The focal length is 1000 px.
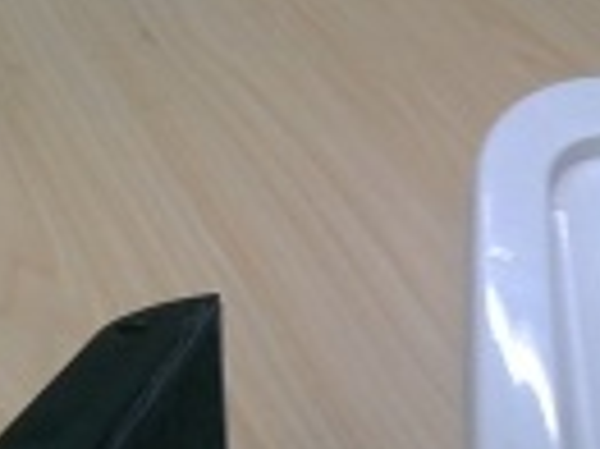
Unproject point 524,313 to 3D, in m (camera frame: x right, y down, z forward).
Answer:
(0.046, 0.018, 0.200)

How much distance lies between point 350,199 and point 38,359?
0.132m

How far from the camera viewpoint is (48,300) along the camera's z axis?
37.4cm

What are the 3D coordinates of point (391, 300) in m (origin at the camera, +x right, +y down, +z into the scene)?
(0.035, 0.028, 0.367)

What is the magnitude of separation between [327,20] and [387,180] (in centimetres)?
10.9

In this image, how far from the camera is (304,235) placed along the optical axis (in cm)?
39.0

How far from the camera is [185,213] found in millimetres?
400

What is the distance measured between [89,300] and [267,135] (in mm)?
106

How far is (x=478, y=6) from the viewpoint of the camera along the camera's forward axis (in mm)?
486

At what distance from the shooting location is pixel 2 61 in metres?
0.466

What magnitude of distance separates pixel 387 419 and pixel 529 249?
0.137 meters

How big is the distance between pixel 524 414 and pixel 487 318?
0.023 meters

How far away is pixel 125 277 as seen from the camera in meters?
0.380

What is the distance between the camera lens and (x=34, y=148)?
0.428m

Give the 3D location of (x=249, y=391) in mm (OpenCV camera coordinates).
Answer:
(-16, 57, 343)

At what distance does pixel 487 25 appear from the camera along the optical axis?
47.7 centimetres

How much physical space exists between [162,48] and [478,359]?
0.310m

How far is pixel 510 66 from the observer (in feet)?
1.494
